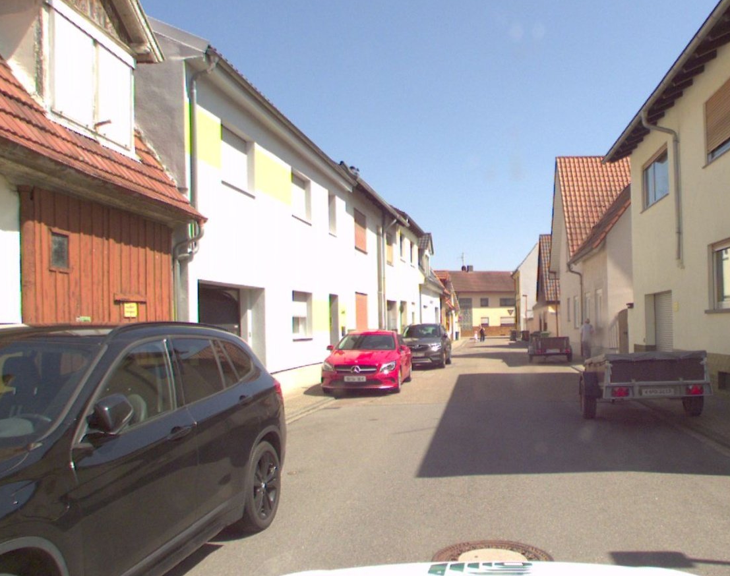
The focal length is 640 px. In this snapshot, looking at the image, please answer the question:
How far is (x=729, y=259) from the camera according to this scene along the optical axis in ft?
37.0

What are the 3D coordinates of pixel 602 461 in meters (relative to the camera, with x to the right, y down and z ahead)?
(2.59, 1.87, 6.54)

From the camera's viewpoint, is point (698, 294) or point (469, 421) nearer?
point (469, 421)

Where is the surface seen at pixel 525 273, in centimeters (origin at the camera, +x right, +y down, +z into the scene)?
(1827, -159, 7016)

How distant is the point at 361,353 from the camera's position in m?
14.6

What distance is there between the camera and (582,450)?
718 centimetres

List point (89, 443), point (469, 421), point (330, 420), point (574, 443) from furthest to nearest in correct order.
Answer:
point (330, 420)
point (469, 421)
point (574, 443)
point (89, 443)

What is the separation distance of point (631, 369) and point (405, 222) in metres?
21.6

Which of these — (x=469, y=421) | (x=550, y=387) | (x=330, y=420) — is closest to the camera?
(x=469, y=421)

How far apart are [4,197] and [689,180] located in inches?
459

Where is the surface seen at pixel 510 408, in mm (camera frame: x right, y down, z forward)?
(2568, 2088, 10779)

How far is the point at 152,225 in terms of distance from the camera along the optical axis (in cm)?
1022

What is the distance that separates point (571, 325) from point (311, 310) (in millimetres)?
17232

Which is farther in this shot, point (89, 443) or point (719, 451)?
point (719, 451)

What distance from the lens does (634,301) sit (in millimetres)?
17411

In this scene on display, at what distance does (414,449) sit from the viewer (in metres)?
7.74

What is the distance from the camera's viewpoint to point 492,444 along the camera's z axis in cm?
772

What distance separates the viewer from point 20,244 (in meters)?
7.57

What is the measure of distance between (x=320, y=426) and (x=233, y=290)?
4723 millimetres

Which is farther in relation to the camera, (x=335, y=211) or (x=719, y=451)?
(x=335, y=211)

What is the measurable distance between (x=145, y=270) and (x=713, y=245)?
9965 millimetres

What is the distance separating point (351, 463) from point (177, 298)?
495 cm

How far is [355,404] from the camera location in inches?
505
